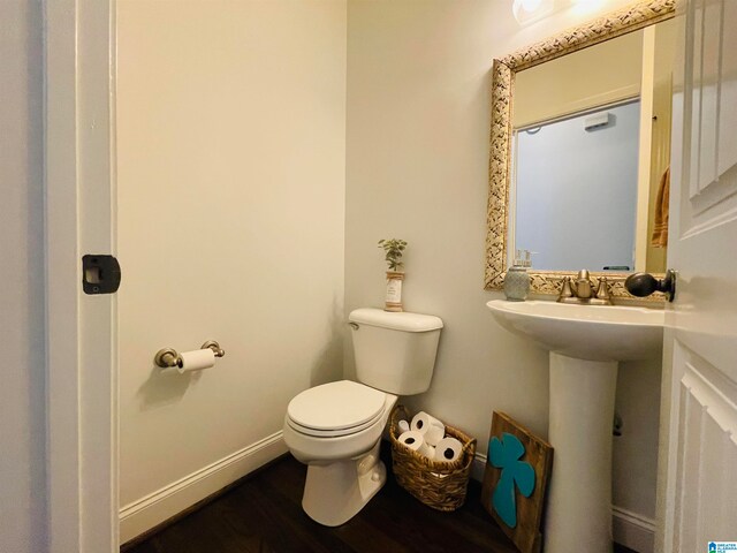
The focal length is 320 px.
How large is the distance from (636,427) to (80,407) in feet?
4.82

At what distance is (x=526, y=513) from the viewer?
108 cm

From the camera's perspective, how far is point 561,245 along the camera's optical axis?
1.22 meters

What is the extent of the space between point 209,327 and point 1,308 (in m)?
0.99

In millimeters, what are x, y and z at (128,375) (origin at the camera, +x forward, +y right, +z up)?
(1095, -828, -340)

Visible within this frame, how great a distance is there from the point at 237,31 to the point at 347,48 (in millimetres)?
713

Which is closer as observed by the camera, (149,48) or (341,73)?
(149,48)

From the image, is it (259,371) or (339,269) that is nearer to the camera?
(259,371)

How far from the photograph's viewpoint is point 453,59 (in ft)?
4.76

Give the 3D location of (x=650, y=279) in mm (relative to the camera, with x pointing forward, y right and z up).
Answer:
(604, 535, -5)

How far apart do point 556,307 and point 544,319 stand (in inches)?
11.8

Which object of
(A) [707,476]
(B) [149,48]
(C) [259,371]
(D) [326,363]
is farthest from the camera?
(D) [326,363]

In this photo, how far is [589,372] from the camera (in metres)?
0.95

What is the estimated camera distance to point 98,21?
419 mm

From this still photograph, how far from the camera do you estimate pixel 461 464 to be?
1270 mm

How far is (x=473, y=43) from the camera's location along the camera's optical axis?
4.57 ft

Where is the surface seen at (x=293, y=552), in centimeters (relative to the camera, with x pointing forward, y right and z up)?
(107, -25, -93)

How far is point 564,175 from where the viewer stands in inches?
49.0

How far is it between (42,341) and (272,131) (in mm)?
1349

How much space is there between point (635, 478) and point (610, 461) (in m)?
0.19

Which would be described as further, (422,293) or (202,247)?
(422,293)

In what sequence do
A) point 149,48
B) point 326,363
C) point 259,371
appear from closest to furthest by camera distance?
1. point 149,48
2. point 259,371
3. point 326,363

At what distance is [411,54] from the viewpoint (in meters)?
1.58
